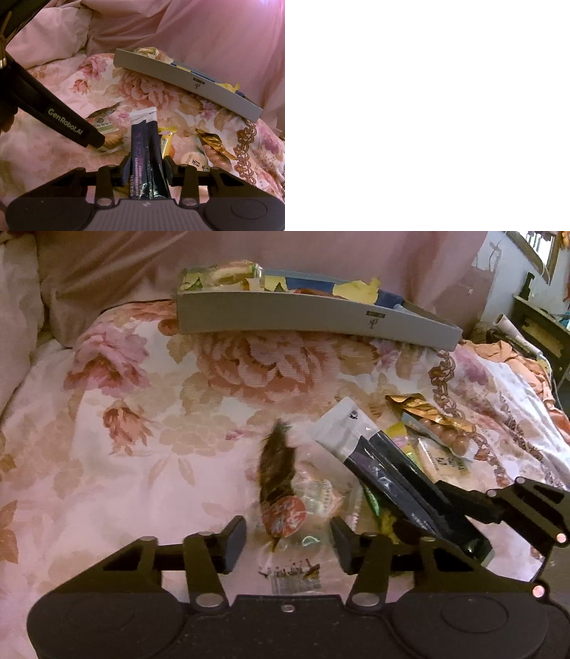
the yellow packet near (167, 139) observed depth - 17 cm.
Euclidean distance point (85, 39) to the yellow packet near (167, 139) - 47 cm.
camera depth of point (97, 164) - 17 cm.
